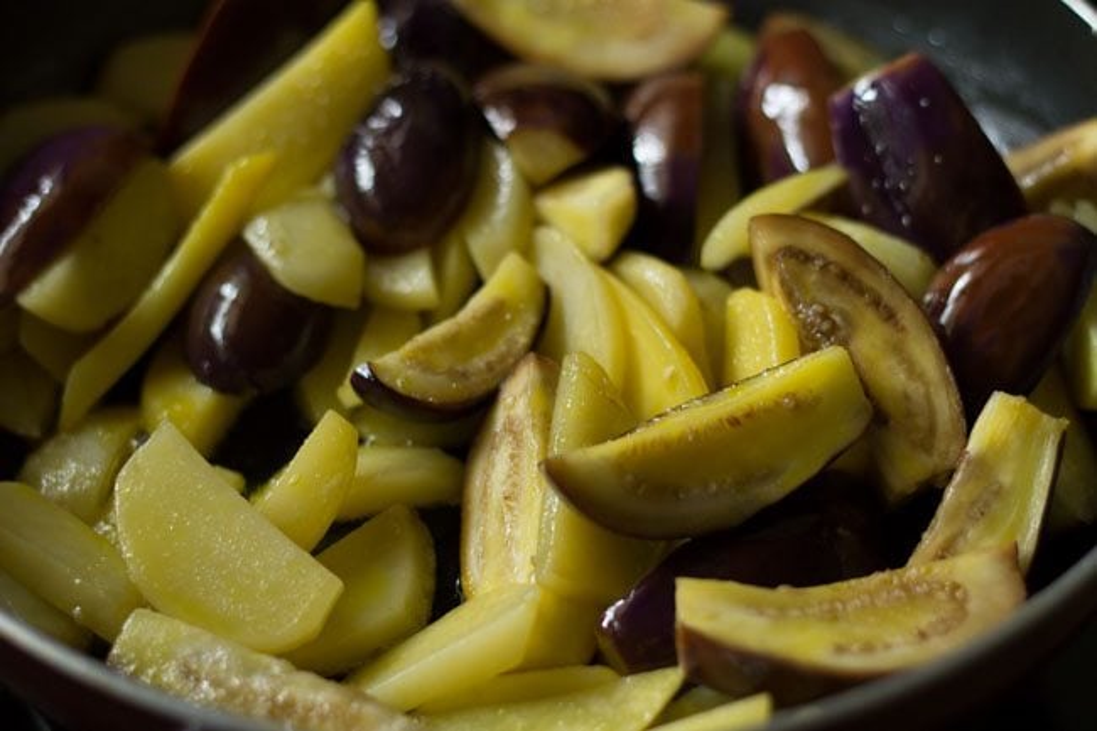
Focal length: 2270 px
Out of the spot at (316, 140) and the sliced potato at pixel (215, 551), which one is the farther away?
The more distant is the spot at (316, 140).
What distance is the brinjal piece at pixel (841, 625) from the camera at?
Looks like 0.358 m.
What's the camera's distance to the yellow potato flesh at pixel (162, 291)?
0.442 m or so.
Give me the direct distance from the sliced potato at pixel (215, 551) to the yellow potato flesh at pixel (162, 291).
My estimate is 0.076 m.
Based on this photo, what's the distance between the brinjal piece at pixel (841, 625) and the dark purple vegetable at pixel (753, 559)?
I'd say 0.025 m.
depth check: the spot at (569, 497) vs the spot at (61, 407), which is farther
It would be the spot at (61, 407).
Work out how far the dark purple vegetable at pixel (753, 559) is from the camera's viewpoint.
About 0.378 m.
